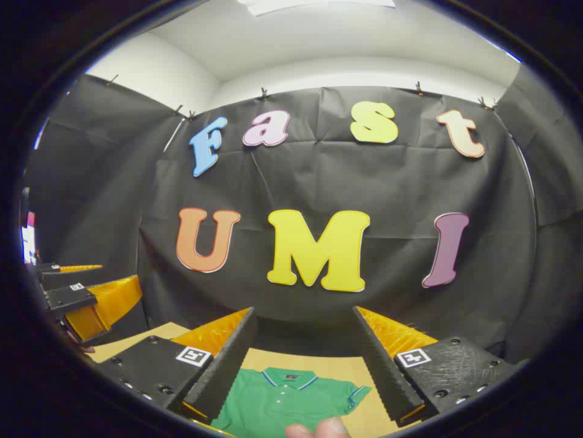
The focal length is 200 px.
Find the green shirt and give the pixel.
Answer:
[285,401]

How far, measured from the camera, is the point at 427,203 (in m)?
0.544

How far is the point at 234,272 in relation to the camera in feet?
2.275

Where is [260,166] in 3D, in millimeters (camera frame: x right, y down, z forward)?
(-127, -239, 760)

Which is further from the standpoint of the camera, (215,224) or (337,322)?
(215,224)

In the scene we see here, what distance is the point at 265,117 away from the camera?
806mm

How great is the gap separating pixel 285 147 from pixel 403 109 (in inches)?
22.96

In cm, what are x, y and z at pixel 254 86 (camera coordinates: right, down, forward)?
(-39.9, -150.8, 148.4)

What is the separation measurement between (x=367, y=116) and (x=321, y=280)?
756mm

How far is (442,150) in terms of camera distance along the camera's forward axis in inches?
21.72

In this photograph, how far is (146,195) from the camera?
2.700 feet

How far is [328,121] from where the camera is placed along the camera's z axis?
2.316 ft

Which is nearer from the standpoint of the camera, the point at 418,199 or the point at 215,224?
the point at 418,199

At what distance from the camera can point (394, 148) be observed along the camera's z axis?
24.37 inches

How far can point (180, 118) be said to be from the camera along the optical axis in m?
1.000

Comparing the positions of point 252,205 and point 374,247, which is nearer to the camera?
point 374,247

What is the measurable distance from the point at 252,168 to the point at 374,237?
56.1cm

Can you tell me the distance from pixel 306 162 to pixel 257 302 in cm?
62.1
